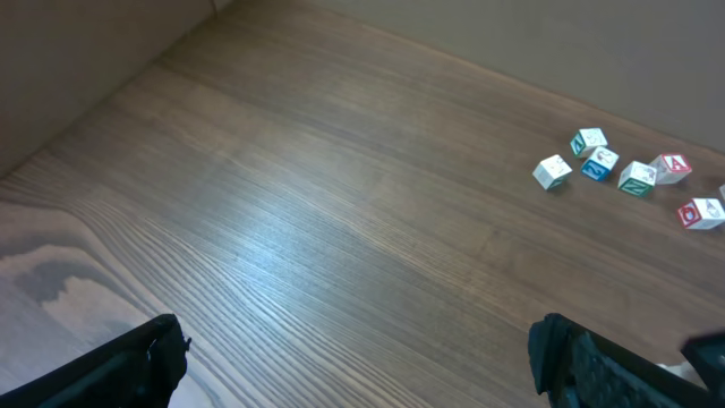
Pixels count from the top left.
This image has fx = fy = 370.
* **the point at (239, 73)/the point at (51, 280) farther from lens:** The point at (239, 73).
* **the point at (240, 183) z distance from camera:** 51 centimeters.
* **Euclidean distance the point at (485, 273) to the point at (240, 183):** 35 centimeters.
* **the point at (138, 249) depth:** 47 centimeters.
* **the point at (255, 323) range from camera:** 42 centimeters.
